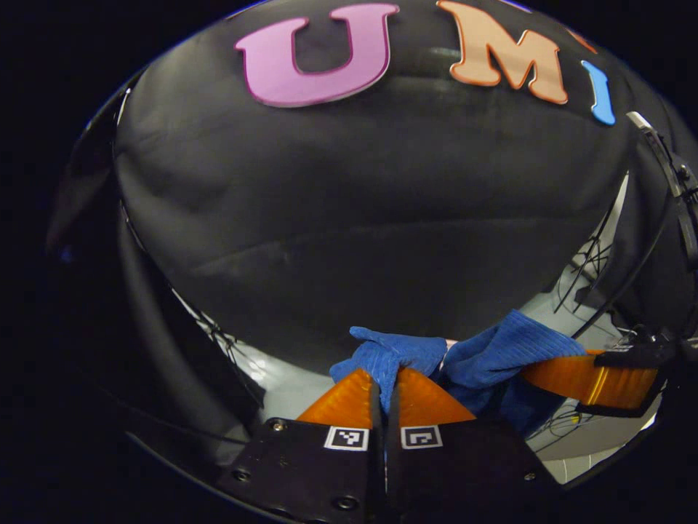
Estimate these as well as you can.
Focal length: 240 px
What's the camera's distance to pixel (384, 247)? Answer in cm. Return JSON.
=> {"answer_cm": 47.0}
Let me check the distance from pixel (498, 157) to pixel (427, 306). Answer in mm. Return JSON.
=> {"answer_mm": 448}
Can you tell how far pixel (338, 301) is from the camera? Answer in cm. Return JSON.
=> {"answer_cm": 55.7}
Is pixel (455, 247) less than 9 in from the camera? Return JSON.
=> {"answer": false}
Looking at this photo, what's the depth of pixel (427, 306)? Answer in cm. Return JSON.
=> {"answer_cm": 58.1}
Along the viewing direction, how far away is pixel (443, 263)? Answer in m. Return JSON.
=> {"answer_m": 0.487}
